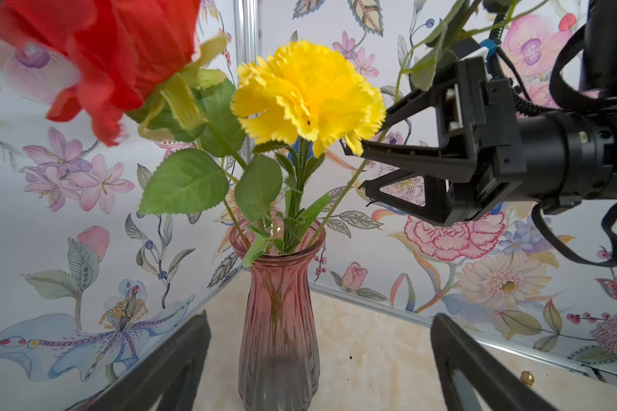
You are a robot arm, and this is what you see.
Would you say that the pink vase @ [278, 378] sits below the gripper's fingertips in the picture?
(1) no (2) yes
(2) yes

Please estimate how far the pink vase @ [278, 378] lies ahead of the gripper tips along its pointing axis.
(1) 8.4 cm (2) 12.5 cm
(1) 8.4 cm

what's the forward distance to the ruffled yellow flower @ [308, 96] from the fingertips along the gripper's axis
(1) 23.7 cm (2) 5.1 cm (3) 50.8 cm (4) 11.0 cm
(2) 5.1 cm

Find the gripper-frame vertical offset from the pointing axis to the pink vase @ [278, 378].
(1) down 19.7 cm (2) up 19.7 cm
(1) down 19.7 cm

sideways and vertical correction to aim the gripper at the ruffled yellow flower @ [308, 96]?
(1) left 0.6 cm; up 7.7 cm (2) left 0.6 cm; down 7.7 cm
(1) left 0.6 cm; up 7.7 cm

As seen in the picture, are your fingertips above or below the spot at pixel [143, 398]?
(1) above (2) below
(1) above

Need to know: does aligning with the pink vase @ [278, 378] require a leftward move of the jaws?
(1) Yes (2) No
(1) Yes

